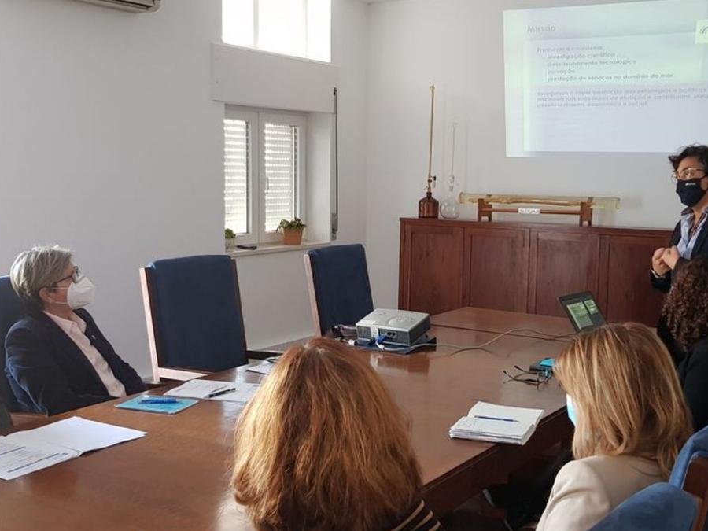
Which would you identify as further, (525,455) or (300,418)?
(525,455)

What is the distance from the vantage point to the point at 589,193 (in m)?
6.18

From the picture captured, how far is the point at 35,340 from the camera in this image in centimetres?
274

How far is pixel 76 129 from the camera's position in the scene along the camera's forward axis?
15.8 feet

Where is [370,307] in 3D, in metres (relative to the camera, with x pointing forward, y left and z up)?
(4.18, -0.08, -0.20)

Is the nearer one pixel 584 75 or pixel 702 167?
pixel 702 167

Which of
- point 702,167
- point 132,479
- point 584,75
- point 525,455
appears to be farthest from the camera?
point 584,75

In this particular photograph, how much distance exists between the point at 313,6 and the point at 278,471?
18.9ft

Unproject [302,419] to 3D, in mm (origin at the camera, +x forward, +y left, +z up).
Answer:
(1351, 81, -241)

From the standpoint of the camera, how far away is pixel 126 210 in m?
5.16

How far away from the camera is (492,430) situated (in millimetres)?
2263

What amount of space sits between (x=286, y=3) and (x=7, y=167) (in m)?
2.78

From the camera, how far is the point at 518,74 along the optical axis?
637cm

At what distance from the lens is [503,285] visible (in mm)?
6208

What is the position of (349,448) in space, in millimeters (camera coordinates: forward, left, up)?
(1337, 7, -283)

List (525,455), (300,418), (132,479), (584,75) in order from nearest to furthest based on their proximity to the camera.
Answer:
(300,418) → (132,479) → (525,455) → (584,75)

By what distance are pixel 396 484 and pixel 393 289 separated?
227 inches

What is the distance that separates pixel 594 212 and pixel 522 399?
3.74 metres

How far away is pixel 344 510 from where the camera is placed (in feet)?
4.42

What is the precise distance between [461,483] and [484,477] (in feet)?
0.39

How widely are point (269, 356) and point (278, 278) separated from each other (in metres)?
2.93

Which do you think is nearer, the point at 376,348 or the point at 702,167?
the point at 376,348

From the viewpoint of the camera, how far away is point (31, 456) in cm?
201
